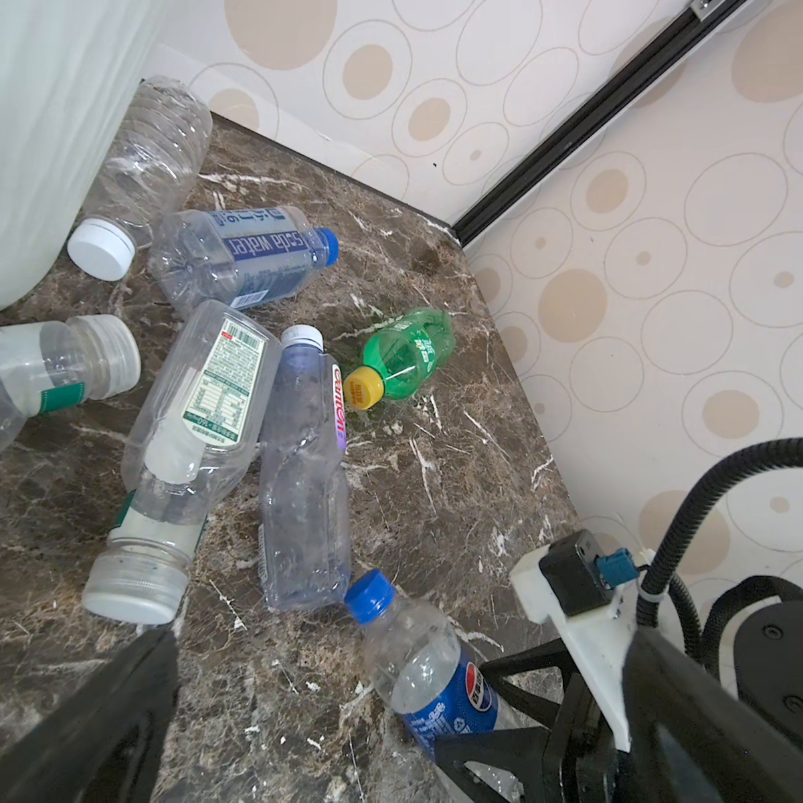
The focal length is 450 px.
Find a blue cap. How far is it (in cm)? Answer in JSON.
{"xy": [370, 595], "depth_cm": 27.9}
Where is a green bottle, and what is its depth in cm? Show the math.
Pixel: (405, 352)
Opposite edges: (375, 334), (421, 383)
Size in the image = √((421 − 375)² + (383 − 334)²) = 67 px
Real size ≈ 5.8 cm
Distance = focal length × real size / size in the image = 450 × 5.8 / 67 = 39.0 cm
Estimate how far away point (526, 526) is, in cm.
51.6
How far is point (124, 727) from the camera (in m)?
0.077
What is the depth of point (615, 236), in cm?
64.8
